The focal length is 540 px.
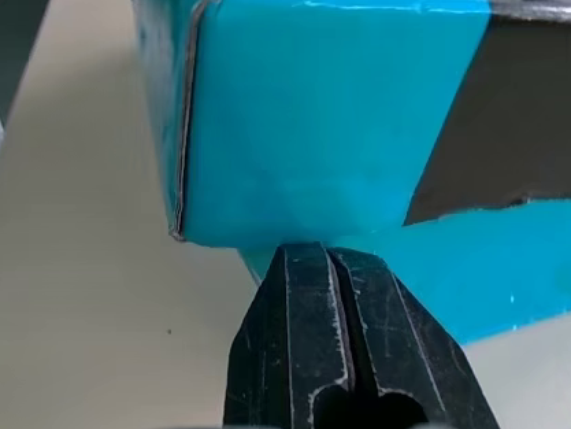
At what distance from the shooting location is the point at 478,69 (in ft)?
0.263

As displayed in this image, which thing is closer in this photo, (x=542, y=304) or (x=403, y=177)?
(x=403, y=177)

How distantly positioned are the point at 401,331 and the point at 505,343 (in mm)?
103

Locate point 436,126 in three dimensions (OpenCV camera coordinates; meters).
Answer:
(0.024, -0.014, 0.085)

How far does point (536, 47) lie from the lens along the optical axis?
0.081m

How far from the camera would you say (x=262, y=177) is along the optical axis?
8.3cm

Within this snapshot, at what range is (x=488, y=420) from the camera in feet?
0.200

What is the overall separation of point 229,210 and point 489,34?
0.046 m

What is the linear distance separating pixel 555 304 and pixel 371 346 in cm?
11.2

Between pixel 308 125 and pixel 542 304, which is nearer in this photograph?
pixel 308 125

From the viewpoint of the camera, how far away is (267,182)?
0.084 meters

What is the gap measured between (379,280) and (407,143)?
22 millimetres

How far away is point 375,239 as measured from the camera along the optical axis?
10.2cm

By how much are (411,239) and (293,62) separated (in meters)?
0.049

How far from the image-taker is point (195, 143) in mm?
77

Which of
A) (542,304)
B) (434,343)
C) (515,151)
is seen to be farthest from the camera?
(542,304)

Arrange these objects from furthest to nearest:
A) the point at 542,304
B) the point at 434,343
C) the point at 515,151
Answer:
the point at 542,304 > the point at 515,151 > the point at 434,343

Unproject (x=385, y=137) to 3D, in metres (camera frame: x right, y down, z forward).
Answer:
(0.015, -0.012, 0.084)

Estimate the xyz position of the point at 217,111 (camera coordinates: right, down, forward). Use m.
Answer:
(-0.009, -0.014, 0.074)

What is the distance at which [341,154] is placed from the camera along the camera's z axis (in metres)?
0.084

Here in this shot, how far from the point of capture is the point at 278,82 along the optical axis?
0.073 m
